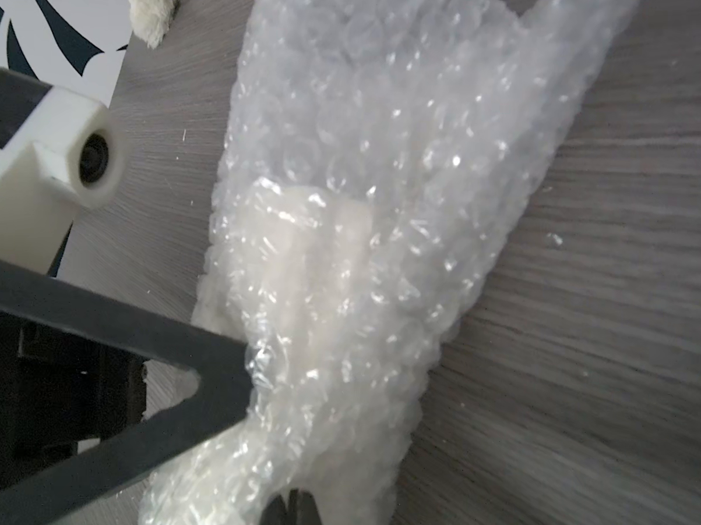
Prompt: How much distance separates the camera from the spot at pixel (649, 95)?
(1) 75 millimeters (2) 114 millimeters (3) 49 millimeters
Response: (2) 114 millimeters

Prompt: depth from camera for the spot at pixel (532, 503)
(1) 826 millimeters (2) 107 millimeters (3) 211 millimeters (4) 417 millimeters
Response: (2) 107 millimeters

Prompt: Say the depth of the spot at pixel (657, 94).
(1) 114 millimeters (2) 201 millimeters
Response: (1) 114 millimeters

Prompt: Let me know the depth of the spot at pixel (176, 515).
(1) 166 millimeters (2) 109 millimeters
Response: (2) 109 millimeters

